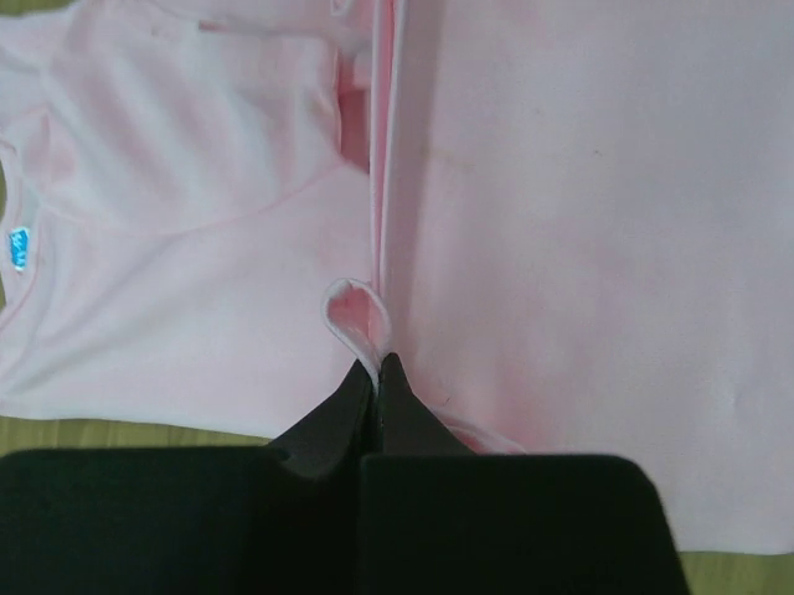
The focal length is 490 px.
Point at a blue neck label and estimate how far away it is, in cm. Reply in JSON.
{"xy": [20, 236], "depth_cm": 26.7}
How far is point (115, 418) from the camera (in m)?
0.254
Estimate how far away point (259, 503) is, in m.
0.036
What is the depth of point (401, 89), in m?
0.179
